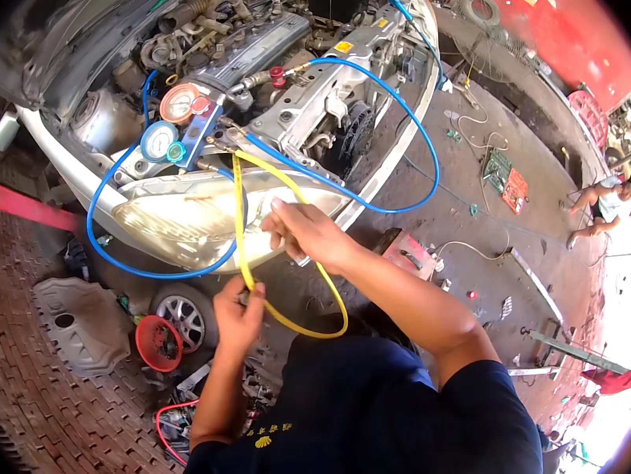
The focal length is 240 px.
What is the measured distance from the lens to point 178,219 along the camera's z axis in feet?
1.200

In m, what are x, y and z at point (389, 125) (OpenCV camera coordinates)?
(0.565, -0.844, 1.646)

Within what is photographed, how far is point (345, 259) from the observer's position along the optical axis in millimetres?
318

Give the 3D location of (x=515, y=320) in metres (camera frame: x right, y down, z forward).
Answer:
(1.677, 0.686, 1.411)

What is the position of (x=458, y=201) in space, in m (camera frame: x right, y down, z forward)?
(1.092, -0.266, 1.599)

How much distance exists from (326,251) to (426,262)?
3.640ft

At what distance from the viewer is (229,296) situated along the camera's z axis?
0.357m

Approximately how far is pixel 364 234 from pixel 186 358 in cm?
144.2

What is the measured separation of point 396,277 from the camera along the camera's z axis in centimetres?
31.8

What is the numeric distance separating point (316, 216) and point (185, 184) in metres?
0.242

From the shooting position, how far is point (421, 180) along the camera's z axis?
1592 millimetres

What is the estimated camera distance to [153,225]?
35.5 cm

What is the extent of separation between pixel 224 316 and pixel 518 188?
7.928 ft

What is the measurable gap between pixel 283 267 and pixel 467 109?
2.135 m

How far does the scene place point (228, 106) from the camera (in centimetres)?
52.7

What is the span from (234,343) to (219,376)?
0.252 feet

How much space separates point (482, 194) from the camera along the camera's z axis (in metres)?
1.606

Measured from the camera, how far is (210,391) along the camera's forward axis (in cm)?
34.5
